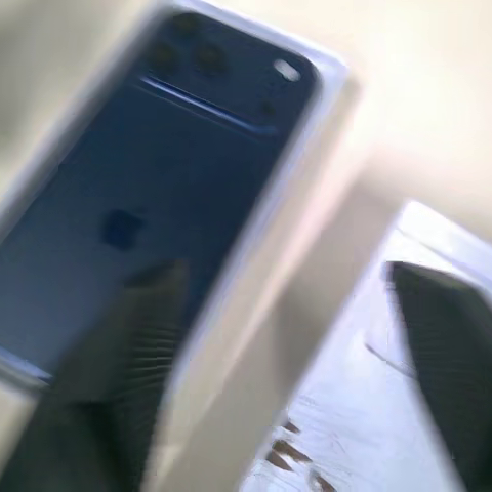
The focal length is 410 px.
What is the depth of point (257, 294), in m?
0.153
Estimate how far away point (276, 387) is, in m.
0.141
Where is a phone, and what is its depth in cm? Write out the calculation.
Pixel: (236, 108)
Endpoints: (31, 375), (269, 43)
Apparent span = √((269 - 31)² + (375 - 43)²) = 408 px
Physical span ≈ 16.2 cm
Depth = focal length · physical span / apparent span = 410 · 16.2 / 408 = 16.3 cm
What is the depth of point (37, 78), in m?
0.177
